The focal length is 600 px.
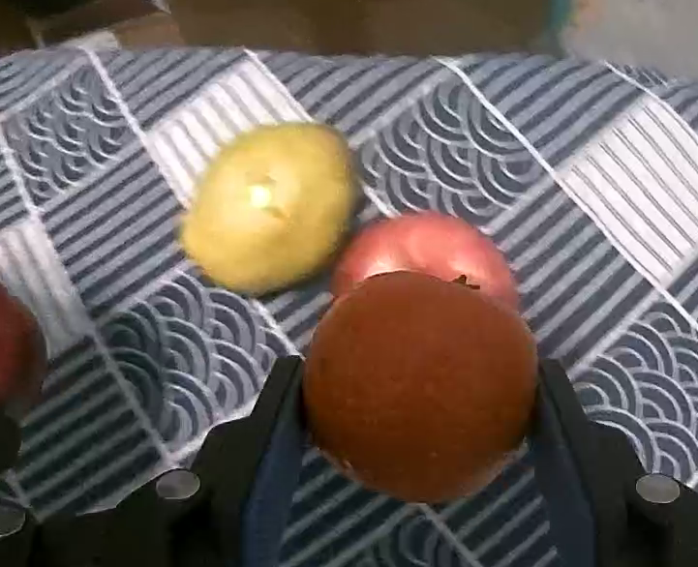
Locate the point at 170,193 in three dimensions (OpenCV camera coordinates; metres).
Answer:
(-0.089, -0.043, 0.286)

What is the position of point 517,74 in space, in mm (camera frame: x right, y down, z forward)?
(83, -104, 275)

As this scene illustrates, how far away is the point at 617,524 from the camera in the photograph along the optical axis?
0.069m

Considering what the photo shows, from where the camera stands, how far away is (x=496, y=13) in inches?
18.03

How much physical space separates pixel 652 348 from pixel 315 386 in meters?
0.191

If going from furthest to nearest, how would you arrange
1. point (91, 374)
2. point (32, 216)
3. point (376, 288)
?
1. point (32, 216)
2. point (91, 374)
3. point (376, 288)

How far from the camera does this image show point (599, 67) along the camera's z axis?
0.275 m

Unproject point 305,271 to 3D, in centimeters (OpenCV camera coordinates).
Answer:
(-1.7, -0.5, 23.9)

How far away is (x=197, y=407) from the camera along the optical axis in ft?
0.816

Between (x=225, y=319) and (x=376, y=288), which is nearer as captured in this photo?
(x=376, y=288)

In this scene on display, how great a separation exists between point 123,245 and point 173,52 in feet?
0.362

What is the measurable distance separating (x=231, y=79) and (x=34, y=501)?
22.6cm

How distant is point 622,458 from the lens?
8.1 cm

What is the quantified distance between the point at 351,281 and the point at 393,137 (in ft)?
0.312

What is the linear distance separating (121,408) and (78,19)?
0.658 m

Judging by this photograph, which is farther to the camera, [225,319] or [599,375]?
[225,319]

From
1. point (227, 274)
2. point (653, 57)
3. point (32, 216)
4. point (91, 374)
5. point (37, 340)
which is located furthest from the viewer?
point (653, 57)

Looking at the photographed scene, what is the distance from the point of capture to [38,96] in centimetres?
30.4

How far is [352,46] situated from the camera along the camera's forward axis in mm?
494

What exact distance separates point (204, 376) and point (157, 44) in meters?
0.548

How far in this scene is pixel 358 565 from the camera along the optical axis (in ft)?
0.713

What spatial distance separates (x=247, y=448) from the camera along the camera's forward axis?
9.0 centimetres
